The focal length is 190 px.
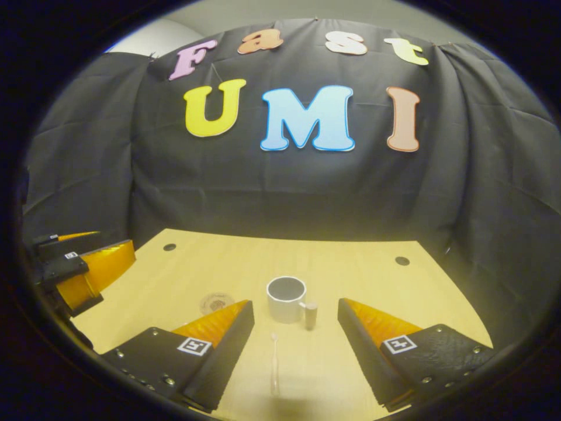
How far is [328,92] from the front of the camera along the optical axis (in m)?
0.594

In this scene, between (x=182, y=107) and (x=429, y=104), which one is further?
(x=182, y=107)

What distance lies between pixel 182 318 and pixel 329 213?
66.1 centimetres

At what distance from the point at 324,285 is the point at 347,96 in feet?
2.542

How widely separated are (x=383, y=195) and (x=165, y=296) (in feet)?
2.856

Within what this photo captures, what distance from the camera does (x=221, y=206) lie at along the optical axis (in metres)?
0.797

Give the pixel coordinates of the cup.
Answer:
(286, 298)

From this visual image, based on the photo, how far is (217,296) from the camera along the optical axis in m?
0.415

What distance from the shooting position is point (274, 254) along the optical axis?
0.615 m

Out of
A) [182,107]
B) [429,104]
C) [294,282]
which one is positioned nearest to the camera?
[294,282]

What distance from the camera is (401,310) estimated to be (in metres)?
0.323

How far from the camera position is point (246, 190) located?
76.0 cm

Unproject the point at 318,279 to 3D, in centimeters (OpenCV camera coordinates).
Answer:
(10.4, 21.8, 48.4)

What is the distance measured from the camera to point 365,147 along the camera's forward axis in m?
0.637

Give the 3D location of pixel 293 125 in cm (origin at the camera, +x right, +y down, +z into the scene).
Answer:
(4.4, -37.5, 66.1)

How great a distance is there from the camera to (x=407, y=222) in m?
0.718

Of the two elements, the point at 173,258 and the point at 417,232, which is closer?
the point at 173,258

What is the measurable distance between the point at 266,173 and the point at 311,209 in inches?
9.51
